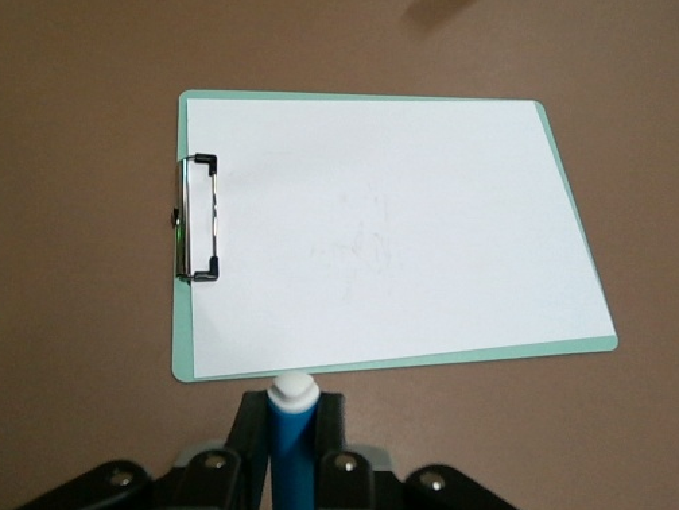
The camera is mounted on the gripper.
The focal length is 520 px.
### Between the point at <154, 458> and the point at <336, 305>, which is at greater depth? Answer in a sentence.
It would be the point at <336, 305>.

### Find the depth of the point at <668, 367>. Answer in a sentence.
I'd say 14.9 inches.

### Please identify which of the point at <399, 387> and the point at <165, 82> is nearest the camera. Answer in a sentence.
The point at <399, 387> is closest.

### Has the point at <84, 84> got more than 28 inches of space between it and the camera? (yes/no)
No.

### How far away does the point at <361, 472> sit from the point where this was shot? Tell me briefly.
Maybe 4.6 inches.

### Give me the direct distance from the point at <668, 367> to the point at <154, 458>. Tell me briefly.
About 13.9 inches, straight-line.

### Let me check the distance from the point at <361, 472> to the point at <336, 305>. Tell me briefly.
Straight line: 9.3 inches.

